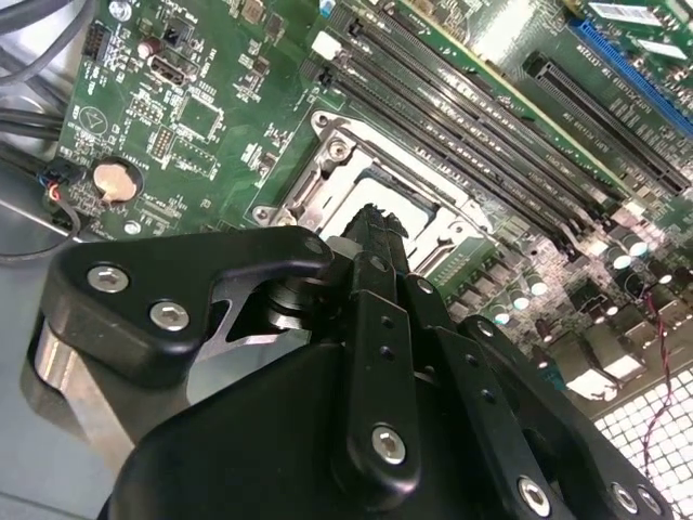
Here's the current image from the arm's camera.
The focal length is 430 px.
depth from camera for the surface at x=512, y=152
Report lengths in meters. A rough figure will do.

0.19 m.

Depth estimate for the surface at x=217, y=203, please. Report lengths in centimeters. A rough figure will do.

21 cm.

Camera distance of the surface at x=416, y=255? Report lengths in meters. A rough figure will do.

0.22 m.

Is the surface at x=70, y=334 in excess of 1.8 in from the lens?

Yes.

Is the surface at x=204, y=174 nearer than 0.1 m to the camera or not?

No.

